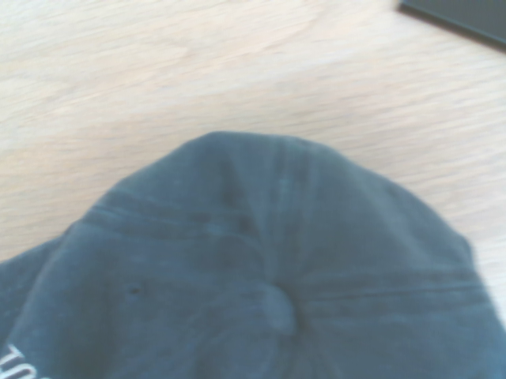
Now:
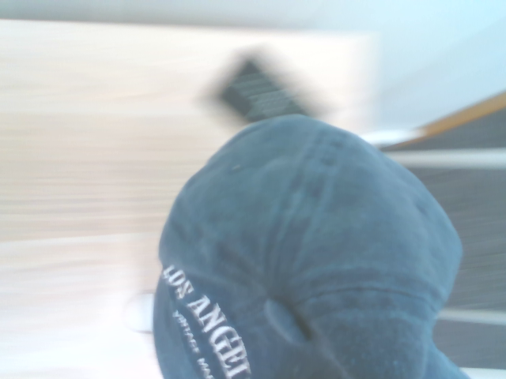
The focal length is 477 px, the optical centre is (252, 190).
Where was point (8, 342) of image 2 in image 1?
out of view
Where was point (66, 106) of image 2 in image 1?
[247, 68]
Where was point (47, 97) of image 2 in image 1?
[214, 63]
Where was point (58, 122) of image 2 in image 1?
[241, 100]
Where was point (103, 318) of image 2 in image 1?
out of view
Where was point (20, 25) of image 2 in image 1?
out of view
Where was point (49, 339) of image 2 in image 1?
out of view
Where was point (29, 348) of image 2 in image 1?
out of view
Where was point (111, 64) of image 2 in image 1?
out of view
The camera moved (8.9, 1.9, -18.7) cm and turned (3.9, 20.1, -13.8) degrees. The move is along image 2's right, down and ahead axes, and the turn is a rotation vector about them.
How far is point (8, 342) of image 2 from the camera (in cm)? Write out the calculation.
Same point in image 1: out of view, so can't triangulate
Depth by eye ≈ 40.3 cm
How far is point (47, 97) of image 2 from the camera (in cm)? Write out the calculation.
Same point in image 1: (214, 63)
Lens distortion: small
Without the rotation = (214, 63) rotated by (-3.9, -20.1, 13.8) degrees = (68, 61)
Shift in y = 61 - 97 = -36 px
Pixels from centre = 61 - 190 = -129 px
Depth = (focal length * move down - pixels from centre * move ahead) / shift = (477 * 1.9 - (-129) * (-18.7)) / (-36) = (906.3 - 2412.3) / (-36) = -1506 / (-36) = 41.8 cm
